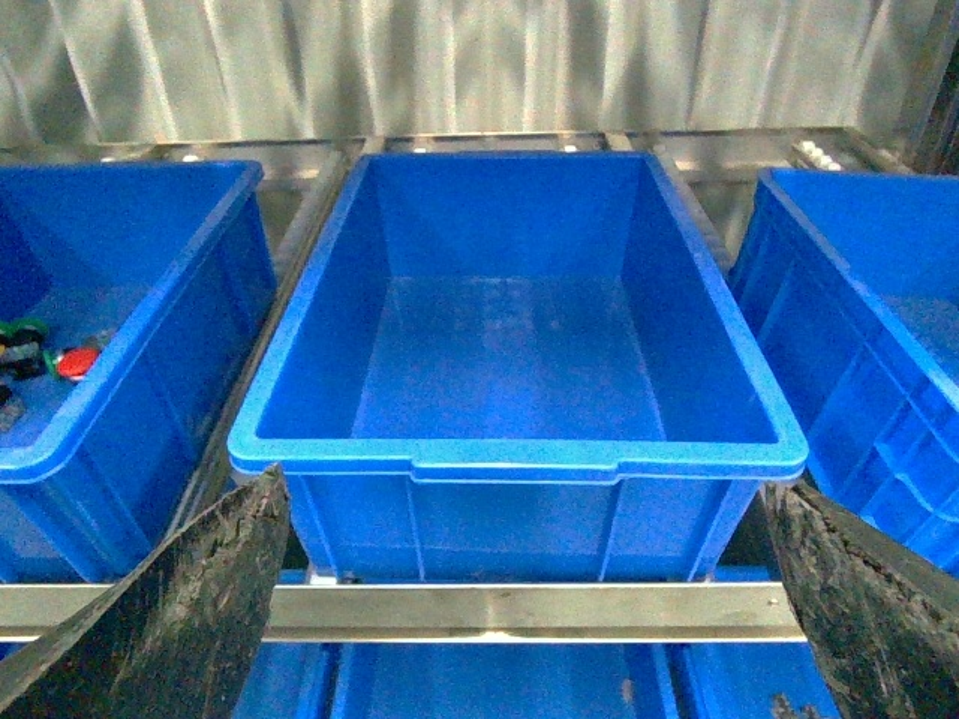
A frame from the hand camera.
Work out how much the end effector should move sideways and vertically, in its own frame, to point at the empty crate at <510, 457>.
0.9 centimeters right, then 14.9 centimeters down.
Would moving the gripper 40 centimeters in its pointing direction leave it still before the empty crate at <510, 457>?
No.
